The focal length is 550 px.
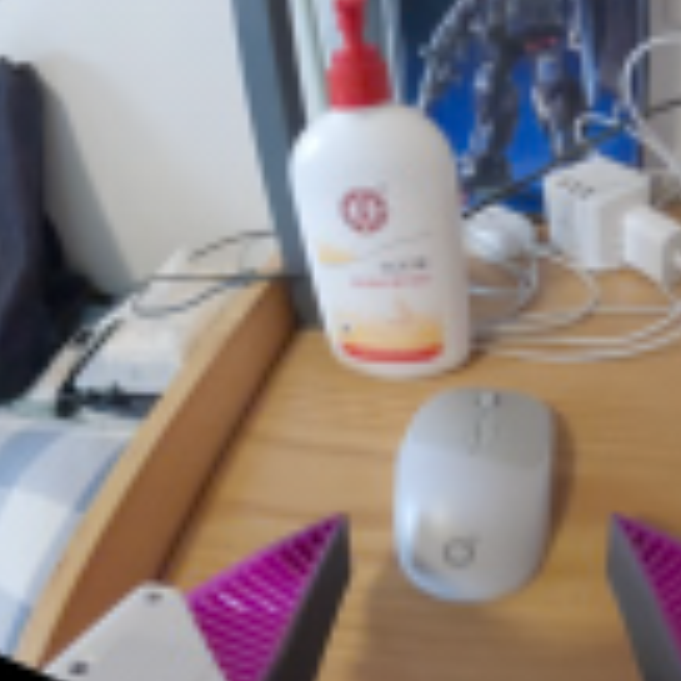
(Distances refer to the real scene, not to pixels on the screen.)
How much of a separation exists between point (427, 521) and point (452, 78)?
31.9cm

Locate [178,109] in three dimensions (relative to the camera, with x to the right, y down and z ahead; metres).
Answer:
(-0.201, -0.258, 0.575)

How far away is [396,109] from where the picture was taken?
0.751ft

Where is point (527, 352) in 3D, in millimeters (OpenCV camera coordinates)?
(107, 8, 301)

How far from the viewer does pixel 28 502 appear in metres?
0.327

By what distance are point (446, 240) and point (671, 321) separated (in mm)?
161

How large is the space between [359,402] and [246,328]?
8.1cm

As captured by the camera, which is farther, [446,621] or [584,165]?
[584,165]

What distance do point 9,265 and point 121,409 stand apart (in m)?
0.268

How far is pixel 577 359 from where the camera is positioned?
0.951 ft

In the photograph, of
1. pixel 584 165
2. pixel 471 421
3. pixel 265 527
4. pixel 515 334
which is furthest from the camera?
pixel 584 165

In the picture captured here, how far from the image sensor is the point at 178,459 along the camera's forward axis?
0.265 meters

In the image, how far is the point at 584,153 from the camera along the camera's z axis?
0.368 metres

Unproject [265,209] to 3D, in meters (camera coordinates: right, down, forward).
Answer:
(-0.090, -0.148, 0.616)

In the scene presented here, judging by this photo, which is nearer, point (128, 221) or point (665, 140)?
point (665, 140)

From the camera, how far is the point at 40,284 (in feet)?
2.174

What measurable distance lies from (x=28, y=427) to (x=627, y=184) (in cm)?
53.7

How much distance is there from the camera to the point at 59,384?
60.0 cm

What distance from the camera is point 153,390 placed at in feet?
1.680

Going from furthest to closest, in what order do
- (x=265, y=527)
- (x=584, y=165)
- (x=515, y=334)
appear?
(x=584, y=165)
(x=515, y=334)
(x=265, y=527)

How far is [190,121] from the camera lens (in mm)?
579

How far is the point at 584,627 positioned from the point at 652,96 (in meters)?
0.423

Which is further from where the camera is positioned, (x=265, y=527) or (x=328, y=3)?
(x=328, y=3)
